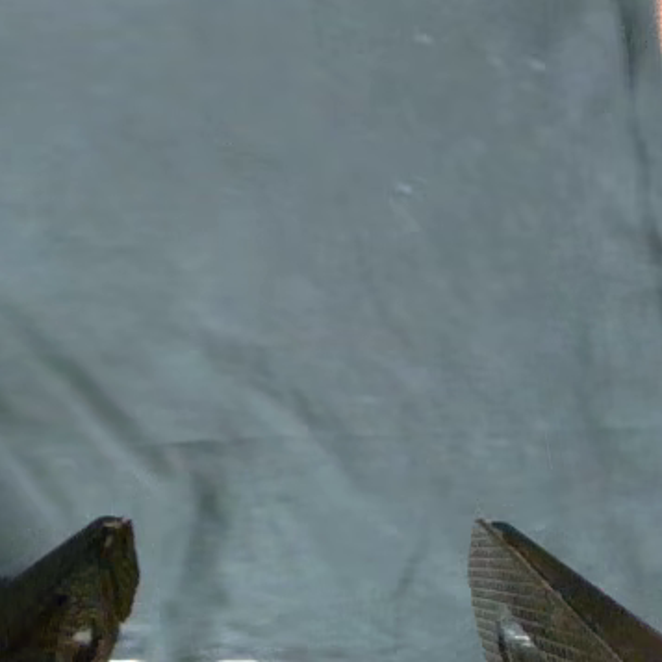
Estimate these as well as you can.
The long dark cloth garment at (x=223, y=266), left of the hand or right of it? Left
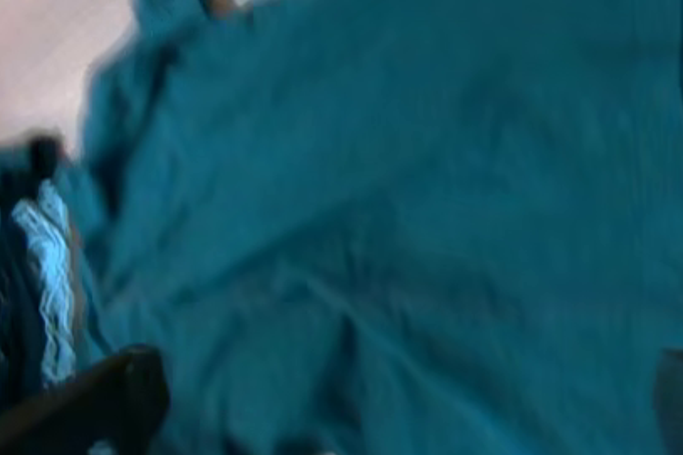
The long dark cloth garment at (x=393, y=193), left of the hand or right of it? Left
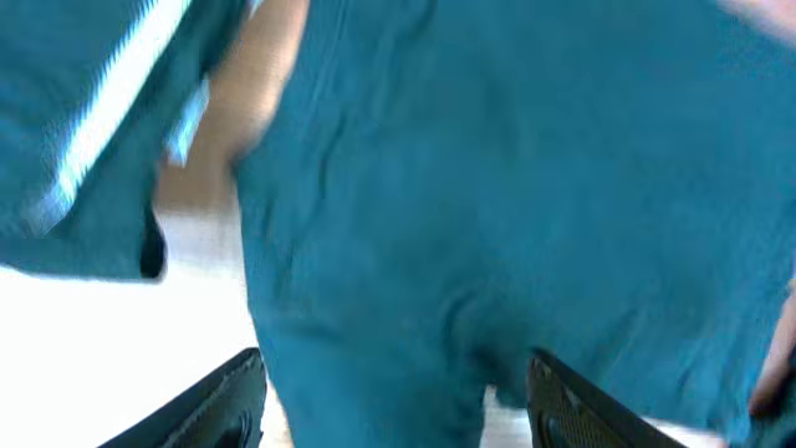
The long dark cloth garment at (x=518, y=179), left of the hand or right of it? Right
